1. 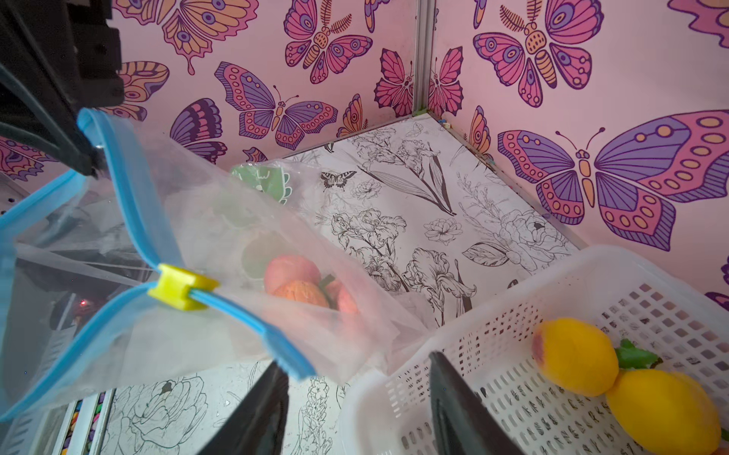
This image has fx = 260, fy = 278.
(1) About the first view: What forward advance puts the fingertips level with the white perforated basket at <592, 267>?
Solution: 17 centimeters.
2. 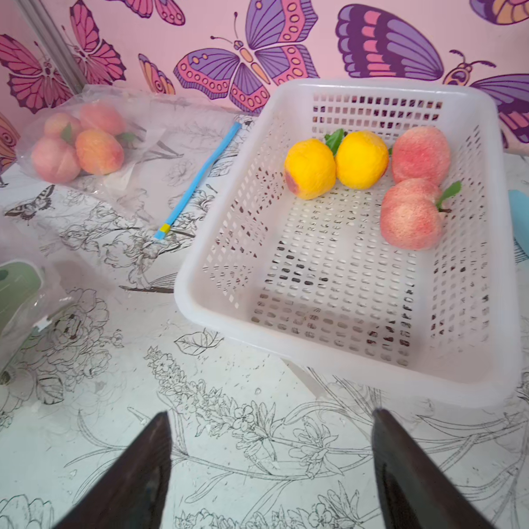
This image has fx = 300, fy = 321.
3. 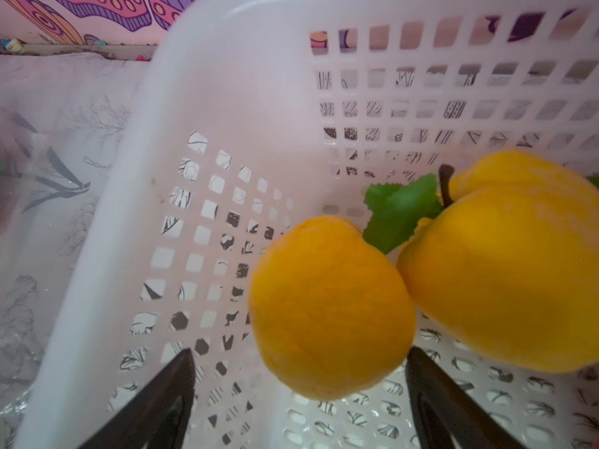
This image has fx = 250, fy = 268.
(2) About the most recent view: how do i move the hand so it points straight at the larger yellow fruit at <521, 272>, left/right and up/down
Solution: Right 7 centimeters; up 4 centimeters.
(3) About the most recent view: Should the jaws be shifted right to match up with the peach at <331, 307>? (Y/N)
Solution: Y.
